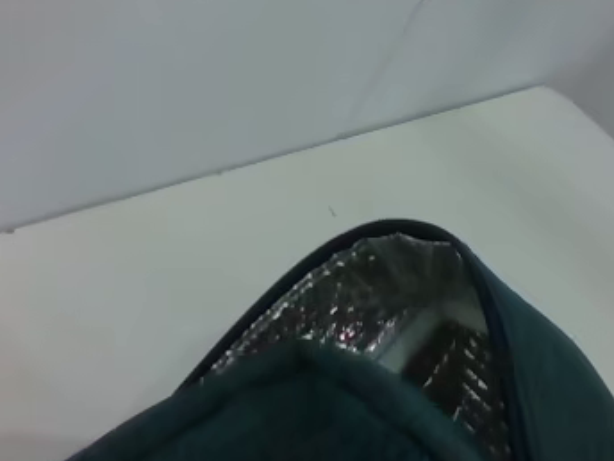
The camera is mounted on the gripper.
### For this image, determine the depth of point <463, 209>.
66.7 centimetres

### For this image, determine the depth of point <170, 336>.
47.8 centimetres

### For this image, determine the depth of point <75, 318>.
46.0 centimetres

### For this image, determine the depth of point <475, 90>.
75.7 centimetres

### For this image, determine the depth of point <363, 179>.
63.8 centimetres

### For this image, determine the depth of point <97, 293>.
47.6 centimetres

